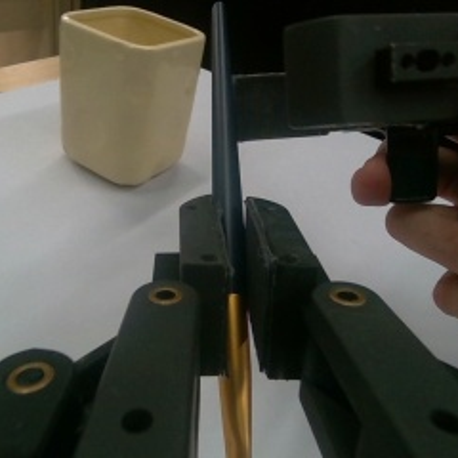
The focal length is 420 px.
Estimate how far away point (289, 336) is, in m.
0.078
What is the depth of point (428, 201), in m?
0.165
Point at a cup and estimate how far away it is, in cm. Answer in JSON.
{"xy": [130, 52], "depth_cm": 25.9}
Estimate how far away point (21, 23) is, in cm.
162.8
